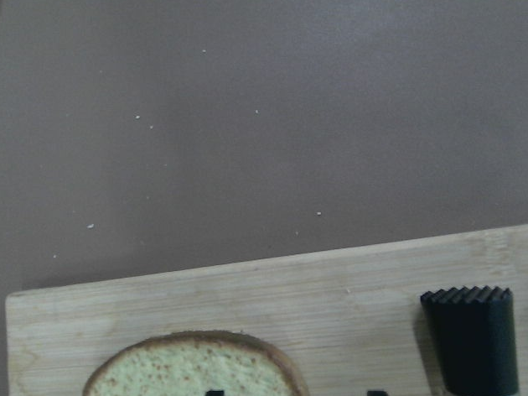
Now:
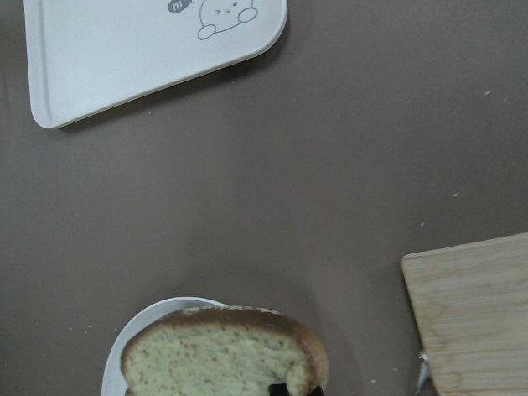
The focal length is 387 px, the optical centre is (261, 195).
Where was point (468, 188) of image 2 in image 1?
[102, 221]
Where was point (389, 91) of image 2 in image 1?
[51, 103]
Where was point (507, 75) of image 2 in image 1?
[155, 103]
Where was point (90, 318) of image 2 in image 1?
out of view
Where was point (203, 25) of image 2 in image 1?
out of view
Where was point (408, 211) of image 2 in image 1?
[44, 241]
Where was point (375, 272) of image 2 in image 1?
[1, 308]
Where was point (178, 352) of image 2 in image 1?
moved
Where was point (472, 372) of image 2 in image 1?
out of view
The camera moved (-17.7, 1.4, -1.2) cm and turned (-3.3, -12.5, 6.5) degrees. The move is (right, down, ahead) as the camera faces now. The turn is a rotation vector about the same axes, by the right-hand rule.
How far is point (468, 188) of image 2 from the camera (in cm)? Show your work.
Same point in image 1: (102, 221)
Lens distortion: small
Without the rotation = (102, 221) rotated by (3.3, 12.5, -6.5) degrees = (197, 210)
Parallax in x = 197 - 468 = -271 px
Pixels from centre = 197 - 261 = -64 px
Depth = (focal length * move right - pixels from centre * move ahead) / parallax = (387 * (-17.7) - (-64) * (-1.2)) / (-271) = (-6849.9 - 76.8) / (-271) = -6926.7 / (-271) = 25.6 cm
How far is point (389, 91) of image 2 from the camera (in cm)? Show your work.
Same point in image 1: (51, 103)
Lens distortion: small
Without the rotation = (51, 103) rotated by (3.3, 12.5, -6.5) degrees = (139, 107)
Parallax in x = 139 - 389 = -250 px
Pixels from centre = 139 - 261 = -122 px
Depth = (focal length * move right - pixels from centre * move ahead) / parallax = (387 * (-17.7) - (-122) * (-1.2)) / (-250) = (-6849.9 - 146.4) / (-250) = -6996.3 / (-250) = 28.0 cm
